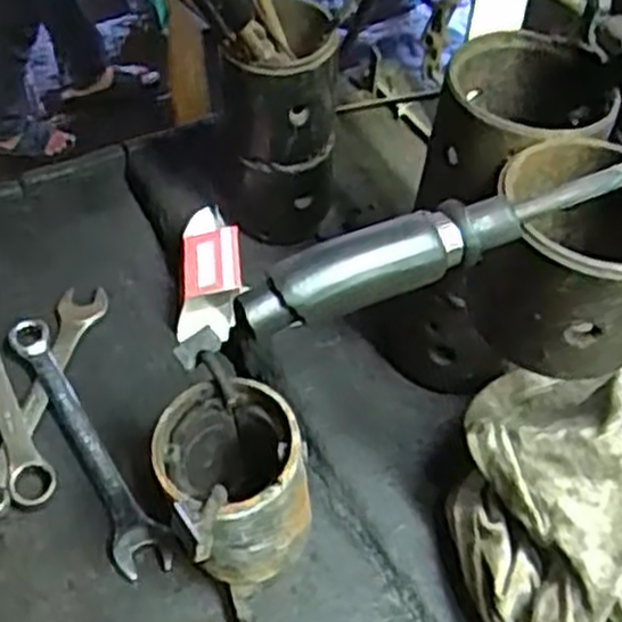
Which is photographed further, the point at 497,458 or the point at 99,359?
the point at 99,359

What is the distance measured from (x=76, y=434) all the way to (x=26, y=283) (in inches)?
5.66

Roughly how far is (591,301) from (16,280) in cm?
43.7

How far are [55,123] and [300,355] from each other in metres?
2.030

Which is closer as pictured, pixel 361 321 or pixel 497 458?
pixel 497 458

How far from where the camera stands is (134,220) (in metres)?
0.704

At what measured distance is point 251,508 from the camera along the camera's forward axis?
1.420 feet

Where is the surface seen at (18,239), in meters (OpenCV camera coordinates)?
(-0.232, -0.056, 0.679)

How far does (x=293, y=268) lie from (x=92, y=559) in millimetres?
275

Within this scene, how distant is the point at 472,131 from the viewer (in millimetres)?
446

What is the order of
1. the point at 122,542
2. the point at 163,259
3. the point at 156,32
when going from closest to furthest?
the point at 122,542
the point at 163,259
the point at 156,32

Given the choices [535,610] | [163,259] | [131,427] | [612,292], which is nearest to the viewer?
[612,292]

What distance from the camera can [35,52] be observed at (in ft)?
7.840

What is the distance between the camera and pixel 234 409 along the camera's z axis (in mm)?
475

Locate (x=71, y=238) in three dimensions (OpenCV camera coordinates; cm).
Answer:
(-19.1, -5.7, 68.6)

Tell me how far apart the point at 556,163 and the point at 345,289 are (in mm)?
149

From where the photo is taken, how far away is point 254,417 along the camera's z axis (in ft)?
1.567

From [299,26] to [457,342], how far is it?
240mm

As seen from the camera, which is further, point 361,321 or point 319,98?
point 361,321

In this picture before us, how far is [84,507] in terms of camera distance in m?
0.548

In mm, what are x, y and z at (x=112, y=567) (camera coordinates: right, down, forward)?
(-118, 151, 529)

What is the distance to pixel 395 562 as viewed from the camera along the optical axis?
0.536 metres

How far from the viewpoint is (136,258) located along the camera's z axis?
2.222 ft
